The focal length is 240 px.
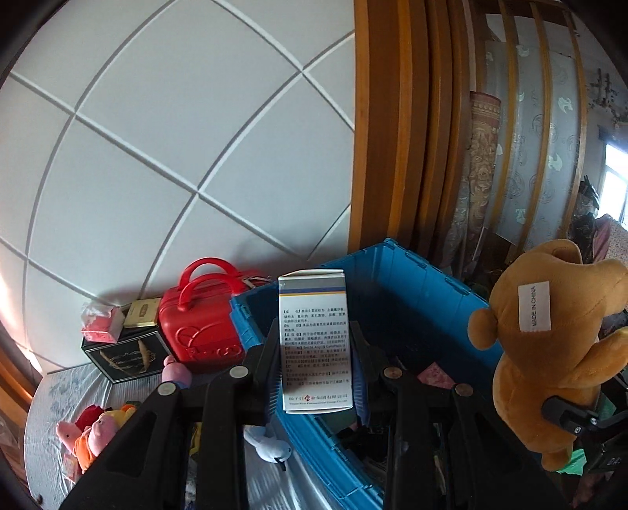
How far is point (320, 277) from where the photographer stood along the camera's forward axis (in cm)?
11.0

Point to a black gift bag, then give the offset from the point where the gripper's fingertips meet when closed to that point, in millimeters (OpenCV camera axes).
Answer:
(126, 357), offset (-517, 217, 352)

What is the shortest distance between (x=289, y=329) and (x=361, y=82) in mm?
663

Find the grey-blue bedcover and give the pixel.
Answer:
[51,396]

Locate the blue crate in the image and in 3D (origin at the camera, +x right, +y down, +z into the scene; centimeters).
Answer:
(397,275), at (21.0, 2.3, 58.8)

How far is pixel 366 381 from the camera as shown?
0.248 feet

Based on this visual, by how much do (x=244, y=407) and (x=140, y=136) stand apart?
1.976 feet

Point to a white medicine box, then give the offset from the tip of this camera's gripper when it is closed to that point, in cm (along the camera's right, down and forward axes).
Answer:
(314,341), offset (0.1, -0.2, -2.8)

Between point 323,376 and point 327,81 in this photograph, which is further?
point 327,81

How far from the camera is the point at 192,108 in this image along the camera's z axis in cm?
42.5

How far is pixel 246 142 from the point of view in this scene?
0.54 metres

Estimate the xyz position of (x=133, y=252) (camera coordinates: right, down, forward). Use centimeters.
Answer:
(-48.1, -3.7, 51.5)

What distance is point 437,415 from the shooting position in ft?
0.21

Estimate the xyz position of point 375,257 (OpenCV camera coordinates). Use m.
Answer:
(0.156, -0.021, 0.602)

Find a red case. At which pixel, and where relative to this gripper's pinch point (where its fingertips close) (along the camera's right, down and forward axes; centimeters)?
(200,326), offset (-25.6, 10.1, 36.5)

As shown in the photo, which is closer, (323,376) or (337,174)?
(323,376)

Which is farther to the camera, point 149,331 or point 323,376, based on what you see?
point 149,331

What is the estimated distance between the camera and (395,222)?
749 millimetres

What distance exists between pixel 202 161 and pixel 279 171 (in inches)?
8.34

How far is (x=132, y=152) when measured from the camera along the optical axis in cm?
39.8

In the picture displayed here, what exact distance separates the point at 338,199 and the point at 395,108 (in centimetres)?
34.8

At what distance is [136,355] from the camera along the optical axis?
0.50 m
